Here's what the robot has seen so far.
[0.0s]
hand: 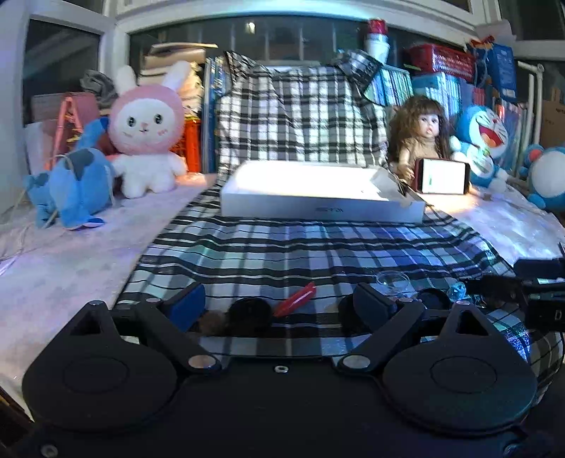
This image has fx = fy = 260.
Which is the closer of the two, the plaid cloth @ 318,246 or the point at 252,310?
point at 252,310
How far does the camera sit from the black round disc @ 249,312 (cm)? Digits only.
19.2
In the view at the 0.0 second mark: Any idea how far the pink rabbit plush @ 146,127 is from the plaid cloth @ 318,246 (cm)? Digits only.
39.2
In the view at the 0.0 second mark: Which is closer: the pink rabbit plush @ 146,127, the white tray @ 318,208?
white tray
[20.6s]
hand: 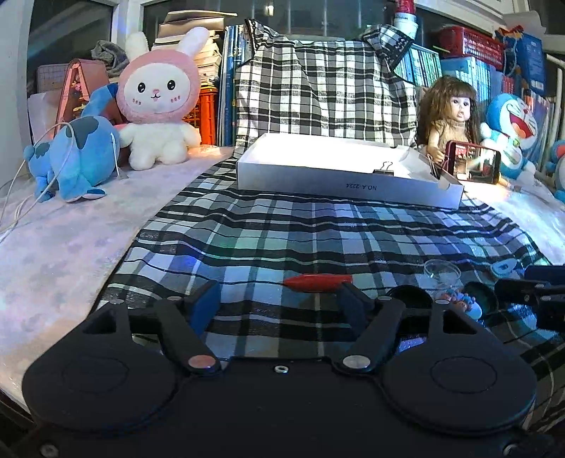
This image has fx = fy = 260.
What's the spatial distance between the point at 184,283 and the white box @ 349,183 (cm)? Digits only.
21.7
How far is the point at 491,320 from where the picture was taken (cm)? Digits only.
13.2
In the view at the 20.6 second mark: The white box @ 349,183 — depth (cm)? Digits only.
30.3
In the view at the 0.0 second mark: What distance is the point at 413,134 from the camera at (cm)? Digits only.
54.7
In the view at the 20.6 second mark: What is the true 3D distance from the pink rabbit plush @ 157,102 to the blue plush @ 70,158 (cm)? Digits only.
18.3
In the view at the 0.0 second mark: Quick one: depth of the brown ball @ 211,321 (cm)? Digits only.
17.8
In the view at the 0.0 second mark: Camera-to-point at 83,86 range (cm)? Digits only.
52.8
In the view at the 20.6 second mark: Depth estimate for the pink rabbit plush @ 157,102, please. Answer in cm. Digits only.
39.7
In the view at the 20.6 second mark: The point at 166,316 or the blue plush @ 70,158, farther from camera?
blue plush @ 70,158
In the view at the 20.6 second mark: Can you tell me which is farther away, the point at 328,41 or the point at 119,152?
point at 328,41
